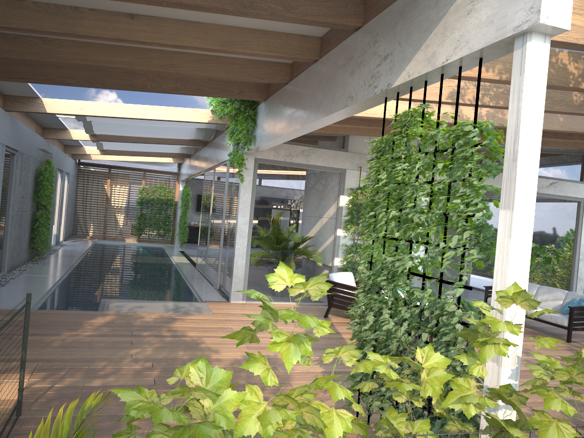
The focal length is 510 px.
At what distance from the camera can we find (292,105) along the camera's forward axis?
252 inches

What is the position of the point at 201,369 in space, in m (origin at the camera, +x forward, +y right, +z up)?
(1.55, -0.28, -0.46)

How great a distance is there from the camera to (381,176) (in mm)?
3877

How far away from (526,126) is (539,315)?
3.33ft

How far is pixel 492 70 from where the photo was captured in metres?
5.10

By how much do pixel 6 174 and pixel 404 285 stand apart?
8.80m

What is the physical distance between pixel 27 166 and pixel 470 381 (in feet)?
37.0

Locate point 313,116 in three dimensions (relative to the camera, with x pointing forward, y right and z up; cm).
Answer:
(558, 24, 113)

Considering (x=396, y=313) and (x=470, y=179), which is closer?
(x=470, y=179)

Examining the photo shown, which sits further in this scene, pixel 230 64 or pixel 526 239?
pixel 230 64

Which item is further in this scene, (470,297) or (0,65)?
(470,297)

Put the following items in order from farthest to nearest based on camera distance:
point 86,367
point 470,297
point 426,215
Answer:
point 470,297, point 86,367, point 426,215

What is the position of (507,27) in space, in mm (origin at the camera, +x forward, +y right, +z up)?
(2700, 1149, 1021)

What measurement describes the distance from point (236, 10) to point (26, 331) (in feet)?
9.91

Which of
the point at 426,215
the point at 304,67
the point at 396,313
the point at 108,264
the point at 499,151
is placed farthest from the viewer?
the point at 108,264

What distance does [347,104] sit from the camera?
15.4 ft

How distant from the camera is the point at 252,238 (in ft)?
30.4

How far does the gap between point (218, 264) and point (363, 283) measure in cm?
698

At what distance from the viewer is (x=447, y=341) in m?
3.15

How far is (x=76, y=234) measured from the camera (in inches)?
889

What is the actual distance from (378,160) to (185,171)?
16.0 m

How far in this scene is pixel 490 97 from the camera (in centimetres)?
644

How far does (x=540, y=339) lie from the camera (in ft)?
6.65
